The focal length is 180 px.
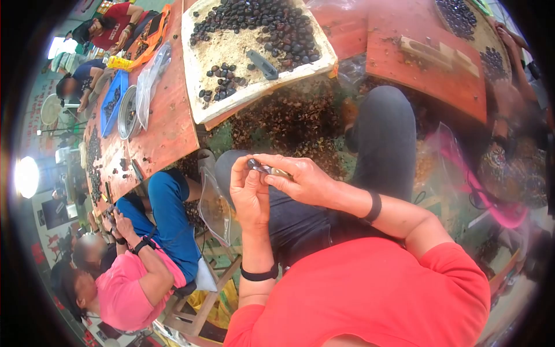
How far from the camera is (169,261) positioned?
525 millimetres

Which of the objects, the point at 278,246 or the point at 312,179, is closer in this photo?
the point at 312,179

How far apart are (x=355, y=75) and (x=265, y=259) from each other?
2.514 feet

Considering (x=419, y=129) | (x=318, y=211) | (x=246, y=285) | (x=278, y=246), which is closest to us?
(x=246, y=285)

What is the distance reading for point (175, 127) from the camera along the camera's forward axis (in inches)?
19.40

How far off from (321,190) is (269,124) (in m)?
0.649

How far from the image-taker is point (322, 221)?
1.424 ft

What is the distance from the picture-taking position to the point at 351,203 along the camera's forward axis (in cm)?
28.3

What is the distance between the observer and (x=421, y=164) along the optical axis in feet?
1.998

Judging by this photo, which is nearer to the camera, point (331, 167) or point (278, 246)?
point (278, 246)

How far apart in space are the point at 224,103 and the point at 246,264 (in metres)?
0.410

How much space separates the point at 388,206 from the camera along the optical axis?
0.945 ft

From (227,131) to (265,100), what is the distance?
0.266 metres

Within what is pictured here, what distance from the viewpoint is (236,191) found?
311mm

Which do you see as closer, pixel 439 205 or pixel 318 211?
pixel 318 211

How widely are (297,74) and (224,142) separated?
0.643m

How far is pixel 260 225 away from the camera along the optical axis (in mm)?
326

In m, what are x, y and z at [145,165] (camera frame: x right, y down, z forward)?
(-0.583, -0.041, 0.547)

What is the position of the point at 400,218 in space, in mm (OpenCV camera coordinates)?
(208, 80, 280)

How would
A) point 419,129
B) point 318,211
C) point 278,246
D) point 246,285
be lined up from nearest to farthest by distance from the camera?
point 246,285
point 278,246
point 318,211
point 419,129

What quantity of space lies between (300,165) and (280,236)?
0.237m

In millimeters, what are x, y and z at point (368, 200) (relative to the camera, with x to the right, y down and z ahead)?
(138, 45, 288)

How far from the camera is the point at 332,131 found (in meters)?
0.790
